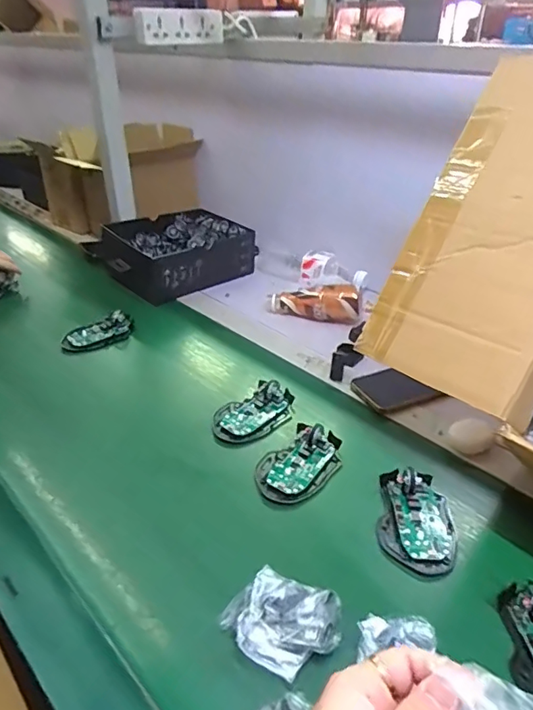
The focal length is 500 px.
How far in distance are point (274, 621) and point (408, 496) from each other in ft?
0.64

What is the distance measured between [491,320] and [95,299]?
78.5cm

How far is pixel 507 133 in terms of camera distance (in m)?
0.49

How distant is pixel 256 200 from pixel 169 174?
0.25 m

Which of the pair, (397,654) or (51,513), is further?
(51,513)

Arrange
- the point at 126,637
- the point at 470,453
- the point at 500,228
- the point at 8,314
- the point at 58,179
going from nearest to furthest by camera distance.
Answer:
1. the point at 126,637
2. the point at 500,228
3. the point at 470,453
4. the point at 8,314
5. the point at 58,179

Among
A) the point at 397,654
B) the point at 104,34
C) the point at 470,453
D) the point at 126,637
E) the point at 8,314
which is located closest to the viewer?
the point at 397,654

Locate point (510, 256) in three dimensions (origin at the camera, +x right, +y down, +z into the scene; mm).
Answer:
(225, -91, 465)

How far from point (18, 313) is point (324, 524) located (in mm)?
700

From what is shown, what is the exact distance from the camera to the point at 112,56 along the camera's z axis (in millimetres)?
810

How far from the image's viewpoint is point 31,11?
5.013 ft

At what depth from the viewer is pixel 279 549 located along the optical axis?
96.0 cm

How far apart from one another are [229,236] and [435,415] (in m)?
0.51

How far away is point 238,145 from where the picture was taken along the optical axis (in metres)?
1.12

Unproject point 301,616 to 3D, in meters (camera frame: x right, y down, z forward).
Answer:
(0.028, 0.214, 0.411)

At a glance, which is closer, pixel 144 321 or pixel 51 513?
pixel 51 513

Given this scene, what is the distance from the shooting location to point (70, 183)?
1.03 metres

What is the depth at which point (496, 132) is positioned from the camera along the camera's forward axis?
504mm

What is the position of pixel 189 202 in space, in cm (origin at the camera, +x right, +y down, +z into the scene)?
(-16.9, -33.7, 111.1)

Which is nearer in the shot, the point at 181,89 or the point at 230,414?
the point at 230,414

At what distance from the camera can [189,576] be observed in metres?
0.93

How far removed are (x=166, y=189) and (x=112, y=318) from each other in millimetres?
369

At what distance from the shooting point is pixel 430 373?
49.1 centimetres
